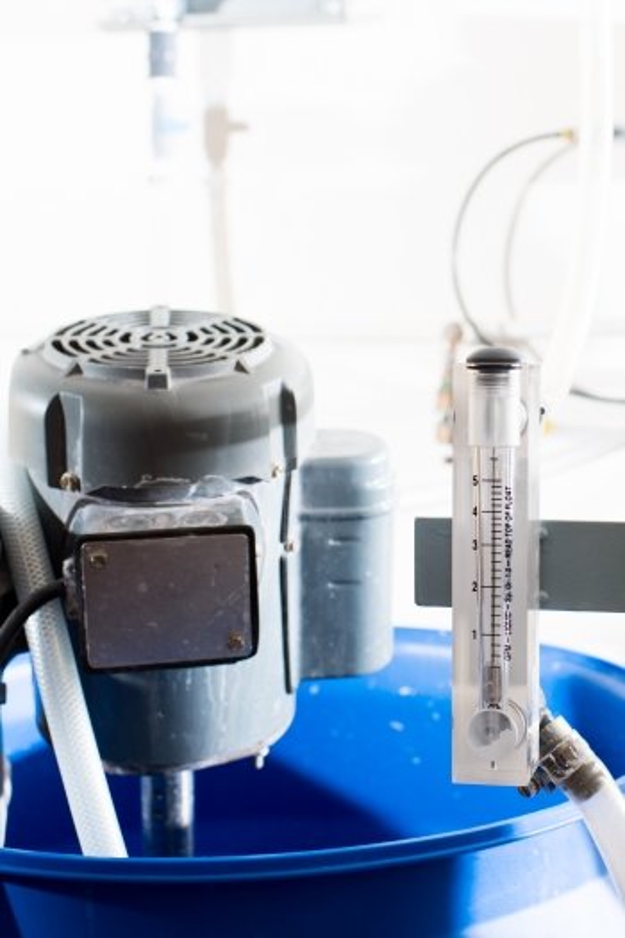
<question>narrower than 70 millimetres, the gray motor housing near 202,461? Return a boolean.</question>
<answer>False</answer>
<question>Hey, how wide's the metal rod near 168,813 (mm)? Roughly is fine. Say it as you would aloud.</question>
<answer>Twenty-eight millimetres.</answer>
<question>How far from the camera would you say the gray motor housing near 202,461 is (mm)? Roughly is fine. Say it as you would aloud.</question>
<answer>One thousand ninety-five millimetres.</answer>
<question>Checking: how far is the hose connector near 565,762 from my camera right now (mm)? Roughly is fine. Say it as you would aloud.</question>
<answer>One thousand eighty millimetres.</answer>
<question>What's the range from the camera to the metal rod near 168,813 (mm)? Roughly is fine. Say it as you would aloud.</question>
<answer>One thousand two hundred thirty-two millimetres.</answer>
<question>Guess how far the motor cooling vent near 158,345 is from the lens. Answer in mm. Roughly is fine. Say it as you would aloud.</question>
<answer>One thousand one hundred forty-five millimetres.</answer>
